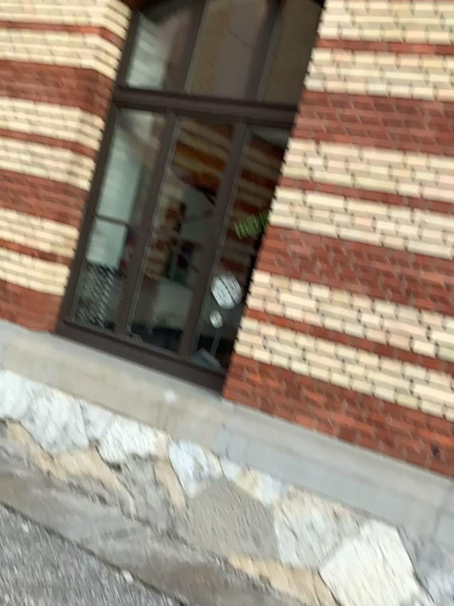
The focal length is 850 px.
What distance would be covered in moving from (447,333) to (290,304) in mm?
926

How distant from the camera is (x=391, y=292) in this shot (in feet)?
15.0

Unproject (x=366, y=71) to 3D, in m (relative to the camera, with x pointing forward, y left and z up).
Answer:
(4.82, -0.77, 1.26)

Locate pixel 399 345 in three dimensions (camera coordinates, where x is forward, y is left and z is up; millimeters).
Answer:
(4496, -899, -223)

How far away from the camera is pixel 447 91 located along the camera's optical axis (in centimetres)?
455

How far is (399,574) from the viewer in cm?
421

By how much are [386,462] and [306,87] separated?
7.20ft

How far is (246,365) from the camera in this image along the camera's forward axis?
4974mm

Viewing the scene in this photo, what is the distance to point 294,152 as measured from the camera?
5.06 m

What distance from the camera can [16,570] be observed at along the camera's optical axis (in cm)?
418

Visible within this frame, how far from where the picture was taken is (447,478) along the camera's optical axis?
169 inches

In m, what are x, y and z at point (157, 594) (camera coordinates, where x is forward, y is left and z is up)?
(4.34, 0.36, -1.52)

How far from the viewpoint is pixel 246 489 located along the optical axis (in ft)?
15.4

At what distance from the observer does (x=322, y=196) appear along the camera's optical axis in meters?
4.89
